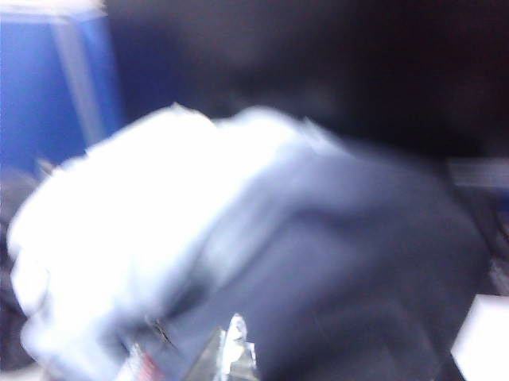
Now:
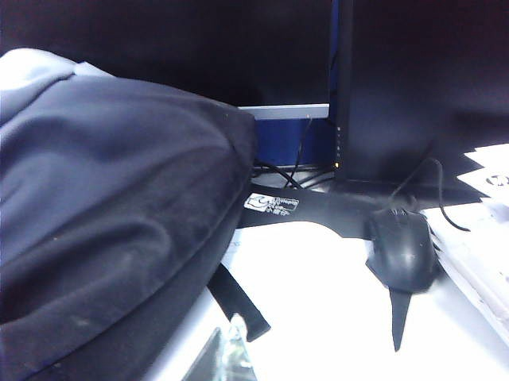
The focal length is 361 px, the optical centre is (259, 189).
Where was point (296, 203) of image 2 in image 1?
out of view
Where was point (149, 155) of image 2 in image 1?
[391, 240]
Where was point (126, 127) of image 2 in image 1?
[368, 208]
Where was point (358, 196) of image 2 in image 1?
out of view
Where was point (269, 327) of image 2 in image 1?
out of view
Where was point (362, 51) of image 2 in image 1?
out of view
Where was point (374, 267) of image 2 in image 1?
out of view
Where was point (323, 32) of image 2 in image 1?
out of view
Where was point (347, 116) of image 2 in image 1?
out of view
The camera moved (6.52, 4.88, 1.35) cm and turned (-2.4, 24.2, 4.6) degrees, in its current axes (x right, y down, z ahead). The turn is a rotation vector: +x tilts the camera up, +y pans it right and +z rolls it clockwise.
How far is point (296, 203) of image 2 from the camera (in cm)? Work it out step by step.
Same point in image 1: out of view, so can't triangulate
Depth by eye ≈ 51.7 cm
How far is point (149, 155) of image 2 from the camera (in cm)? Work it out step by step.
Same point in image 1: (391, 240)
Lens distortion: small
With the camera's turn undone = (391, 240) rotated by (2.4, -24.2, -4.6) degrees = (236, 218)
Disparity in x = 236 − 149 = 87 px
Pixels from centre = 236 − 259 = -23 px
Depth = (focal length × move right − pixels from centre × move ahead) ÷ disparity = (361 × 6.52 − (-23) × 1.35) ÷ 87 = (2353.72 − (-31.05)) ÷ 87 = 2384.77 ÷ 87 = 27.4 cm
